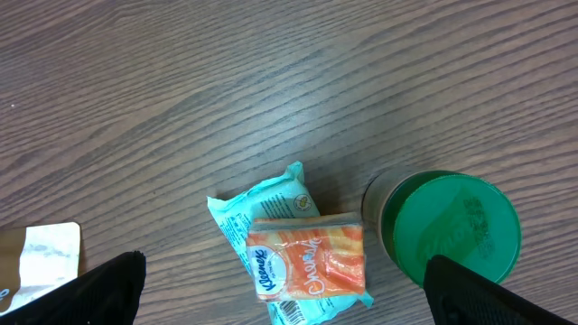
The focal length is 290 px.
To grasp the orange packet @ <303, 249>, the jaws have to slide right.
To grasp the green cap, the jaws have to slide right.
The horizontal offset in the image from the tool tip to the pale teal packet @ <277, 199> is 0.3 inches to the left.
The approach-axis offset between the TCP and the pale teal packet @ <277, 199> is 4.2 inches.
